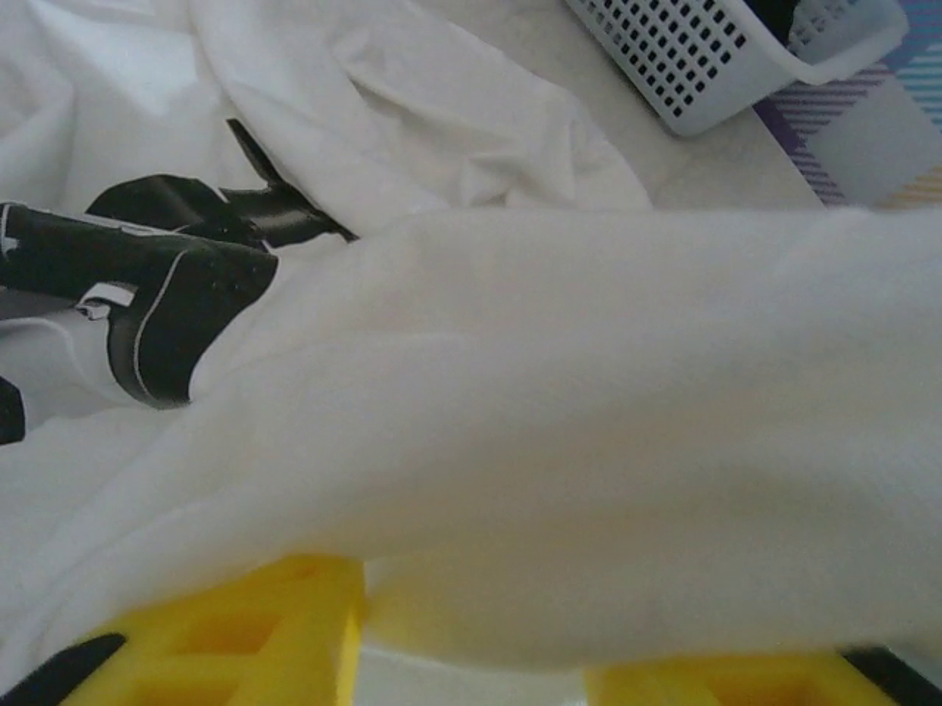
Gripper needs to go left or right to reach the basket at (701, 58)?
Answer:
right
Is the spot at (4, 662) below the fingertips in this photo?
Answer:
yes
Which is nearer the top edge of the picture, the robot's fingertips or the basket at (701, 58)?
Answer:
the basket at (701, 58)
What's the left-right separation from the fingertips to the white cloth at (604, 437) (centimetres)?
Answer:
1.6 right
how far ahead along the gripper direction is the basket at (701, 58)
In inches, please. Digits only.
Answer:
14.5
